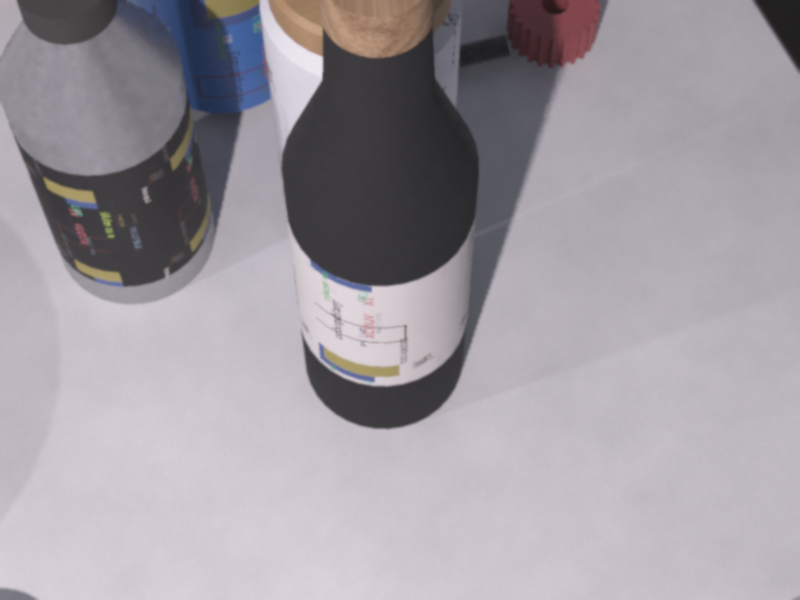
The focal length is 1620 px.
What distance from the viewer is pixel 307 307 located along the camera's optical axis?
54.0 cm

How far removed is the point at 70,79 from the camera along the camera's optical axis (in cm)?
51.0

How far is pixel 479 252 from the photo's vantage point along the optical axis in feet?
2.082

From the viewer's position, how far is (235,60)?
24.65 inches

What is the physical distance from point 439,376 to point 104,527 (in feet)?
0.434

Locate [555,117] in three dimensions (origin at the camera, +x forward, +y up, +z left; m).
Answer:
(0.663, 0.075, -0.063)

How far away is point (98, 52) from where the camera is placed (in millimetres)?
508

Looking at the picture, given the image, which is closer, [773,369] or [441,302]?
[441,302]

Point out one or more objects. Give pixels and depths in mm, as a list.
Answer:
- bottle [109,145]: 525 mm

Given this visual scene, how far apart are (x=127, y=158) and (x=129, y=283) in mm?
84

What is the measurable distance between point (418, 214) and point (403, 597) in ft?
0.539

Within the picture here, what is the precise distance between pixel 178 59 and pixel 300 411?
5.60 inches

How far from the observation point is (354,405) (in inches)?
23.06

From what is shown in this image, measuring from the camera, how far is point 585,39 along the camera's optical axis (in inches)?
26.12

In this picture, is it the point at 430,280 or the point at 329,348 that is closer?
the point at 430,280

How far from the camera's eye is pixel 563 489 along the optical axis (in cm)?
59.0

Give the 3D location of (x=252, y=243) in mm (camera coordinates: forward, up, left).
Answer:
(636, 22, 58)

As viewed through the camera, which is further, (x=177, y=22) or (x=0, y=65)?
(x=177, y=22)
